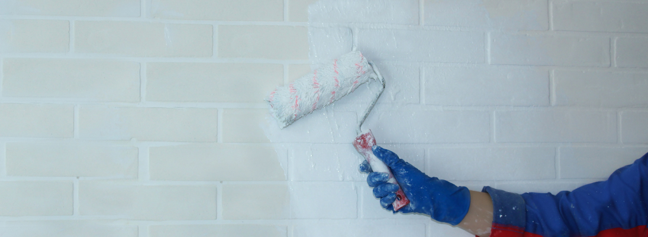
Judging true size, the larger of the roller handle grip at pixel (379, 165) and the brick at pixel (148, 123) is the brick.
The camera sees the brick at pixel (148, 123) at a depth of 72.5 cm.
